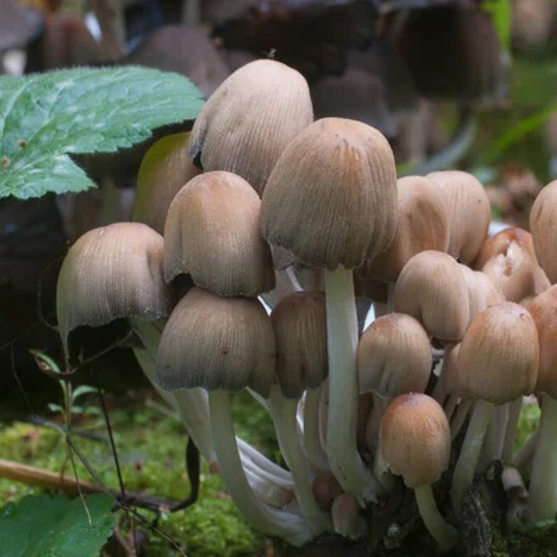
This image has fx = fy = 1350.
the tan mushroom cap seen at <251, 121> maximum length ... 1 inch
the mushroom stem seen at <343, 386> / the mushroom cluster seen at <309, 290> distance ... 1 inch
